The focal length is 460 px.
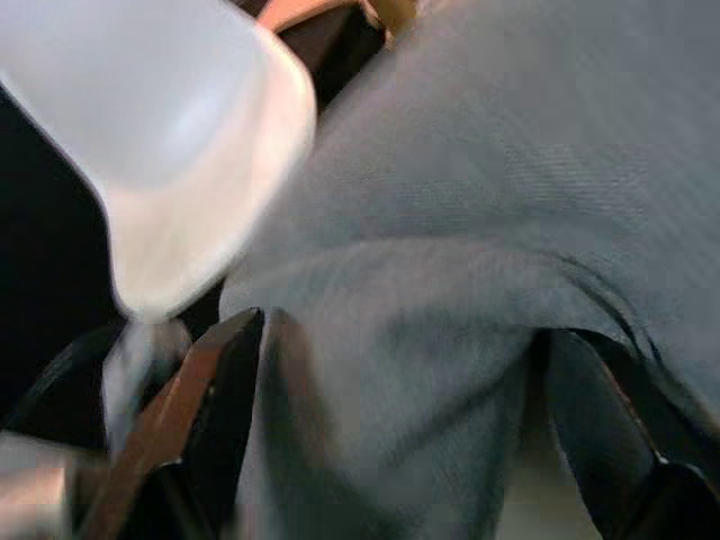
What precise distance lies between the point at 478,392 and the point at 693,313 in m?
0.04

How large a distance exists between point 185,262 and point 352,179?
59.5 cm

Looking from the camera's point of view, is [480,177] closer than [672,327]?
No

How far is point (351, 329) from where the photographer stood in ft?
0.33

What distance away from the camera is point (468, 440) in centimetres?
9.2

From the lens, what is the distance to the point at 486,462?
0.305 feet

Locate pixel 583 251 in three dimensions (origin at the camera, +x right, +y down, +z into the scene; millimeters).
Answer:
(46, -3, 93)

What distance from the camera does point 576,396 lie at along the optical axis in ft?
0.29

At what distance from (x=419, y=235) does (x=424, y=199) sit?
0.01 metres

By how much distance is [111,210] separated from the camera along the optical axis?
2.541ft

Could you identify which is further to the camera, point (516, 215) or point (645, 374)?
point (516, 215)

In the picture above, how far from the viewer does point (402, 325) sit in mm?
92

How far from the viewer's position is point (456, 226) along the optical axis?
4.53 inches

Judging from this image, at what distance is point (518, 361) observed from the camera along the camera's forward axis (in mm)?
92

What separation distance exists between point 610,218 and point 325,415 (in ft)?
0.24

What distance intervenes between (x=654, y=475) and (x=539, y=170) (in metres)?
0.06

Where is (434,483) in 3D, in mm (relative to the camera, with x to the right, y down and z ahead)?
(15, 44, 92)

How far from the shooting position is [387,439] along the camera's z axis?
9.1 centimetres

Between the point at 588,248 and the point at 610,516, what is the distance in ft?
0.16

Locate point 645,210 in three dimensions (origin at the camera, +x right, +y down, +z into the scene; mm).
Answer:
(58, -11, 93)
